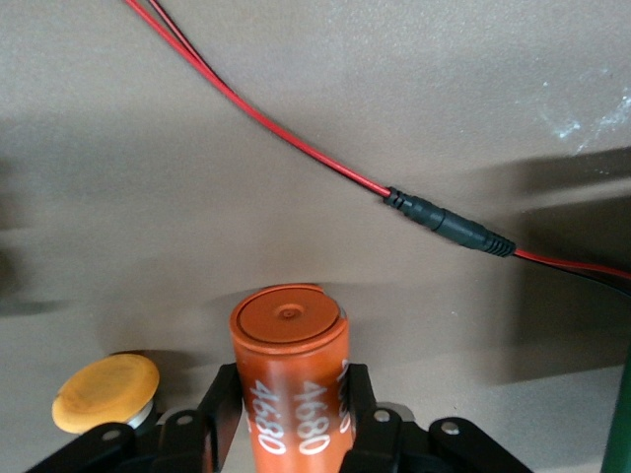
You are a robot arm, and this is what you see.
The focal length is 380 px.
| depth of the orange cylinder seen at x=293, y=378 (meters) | 0.13 |
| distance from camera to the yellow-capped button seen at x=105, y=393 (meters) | 0.15 |
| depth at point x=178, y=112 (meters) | 0.14 |
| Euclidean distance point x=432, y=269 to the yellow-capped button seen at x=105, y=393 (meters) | 0.15 |
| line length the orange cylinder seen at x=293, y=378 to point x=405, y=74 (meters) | 0.11 |
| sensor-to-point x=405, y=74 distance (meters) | 0.14 |
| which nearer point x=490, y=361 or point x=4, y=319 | point x=4, y=319 |
